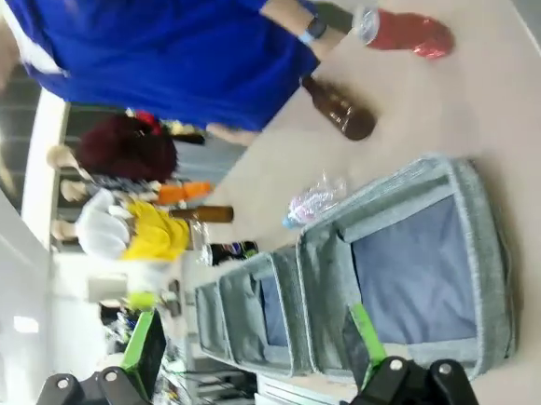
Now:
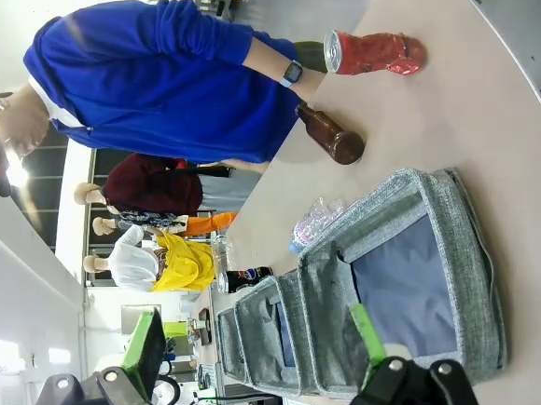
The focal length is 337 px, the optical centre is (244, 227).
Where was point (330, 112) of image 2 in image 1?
[338, 85]
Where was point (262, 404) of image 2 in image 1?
[229, 378]
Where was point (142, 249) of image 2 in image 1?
[112, 216]
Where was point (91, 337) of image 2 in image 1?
[57, 305]
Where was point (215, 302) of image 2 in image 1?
[187, 273]
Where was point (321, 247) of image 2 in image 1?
[324, 225]
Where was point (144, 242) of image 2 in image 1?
[114, 209]
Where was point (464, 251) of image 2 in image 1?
[487, 242]
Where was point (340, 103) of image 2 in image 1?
[349, 79]
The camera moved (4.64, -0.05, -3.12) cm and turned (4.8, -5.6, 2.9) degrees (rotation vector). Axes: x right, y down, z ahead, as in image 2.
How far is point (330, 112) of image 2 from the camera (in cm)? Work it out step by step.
In image 1: (338, 85)
Lens distortion: too large to triangulate
Depth by eye ~ 56.3 cm
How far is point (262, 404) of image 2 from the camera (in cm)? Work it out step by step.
In image 1: (229, 378)
Lens distortion: too large to triangulate
Depth by eye ~ 252.6 cm
